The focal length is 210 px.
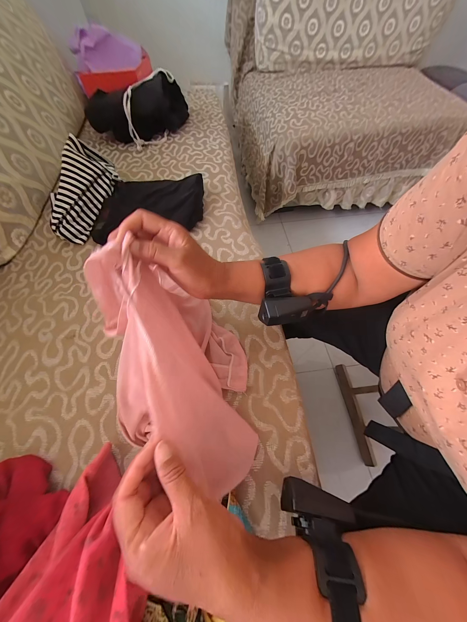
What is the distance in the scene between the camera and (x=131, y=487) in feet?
0.552

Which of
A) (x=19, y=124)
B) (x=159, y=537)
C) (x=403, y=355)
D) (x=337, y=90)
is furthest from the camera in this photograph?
(x=337, y=90)

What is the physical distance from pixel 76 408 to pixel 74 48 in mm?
1094

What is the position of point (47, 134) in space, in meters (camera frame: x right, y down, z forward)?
(-0.533, -0.506, 0.592)

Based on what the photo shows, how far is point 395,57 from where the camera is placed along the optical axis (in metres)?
0.929

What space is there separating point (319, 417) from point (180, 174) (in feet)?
2.909

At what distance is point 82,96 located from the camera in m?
0.744

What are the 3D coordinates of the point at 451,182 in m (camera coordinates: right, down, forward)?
(0.192, -0.113, 0.182)

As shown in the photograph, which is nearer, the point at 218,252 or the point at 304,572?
the point at 304,572

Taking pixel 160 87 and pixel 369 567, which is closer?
pixel 369 567

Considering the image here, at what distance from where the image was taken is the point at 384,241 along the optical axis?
24.7 centimetres

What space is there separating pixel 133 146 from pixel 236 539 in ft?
3.079

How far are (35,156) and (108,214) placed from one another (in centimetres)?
26.0

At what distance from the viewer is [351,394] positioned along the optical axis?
2.310 feet

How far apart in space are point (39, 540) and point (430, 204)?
54.3 centimetres

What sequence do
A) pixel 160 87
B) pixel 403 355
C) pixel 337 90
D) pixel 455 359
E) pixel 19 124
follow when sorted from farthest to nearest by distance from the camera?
pixel 337 90 > pixel 160 87 > pixel 19 124 > pixel 403 355 > pixel 455 359

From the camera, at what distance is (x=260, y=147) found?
35.27 inches

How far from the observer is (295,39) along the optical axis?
2.757ft

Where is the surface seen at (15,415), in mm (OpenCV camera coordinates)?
(-334, 160, 318)

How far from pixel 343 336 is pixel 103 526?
46.1 cm

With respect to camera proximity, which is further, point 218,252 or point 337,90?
point 337,90

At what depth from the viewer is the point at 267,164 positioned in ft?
2.850

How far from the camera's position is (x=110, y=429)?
31.0 centimetres
